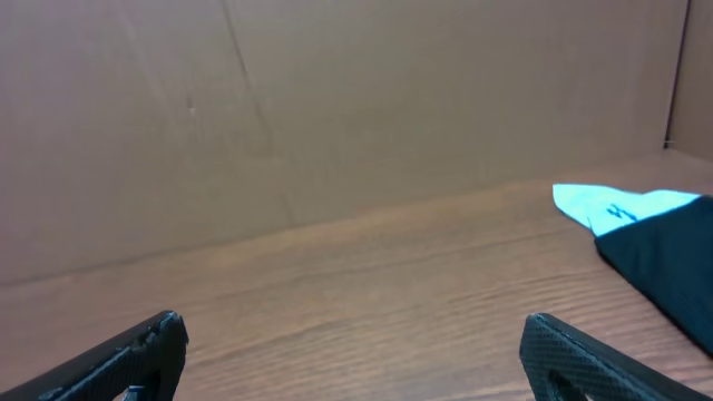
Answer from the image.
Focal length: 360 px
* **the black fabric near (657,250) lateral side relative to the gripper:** right
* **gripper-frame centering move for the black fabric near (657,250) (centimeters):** 32.4 right, then 13.7 down
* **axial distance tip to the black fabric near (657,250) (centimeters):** 25.6
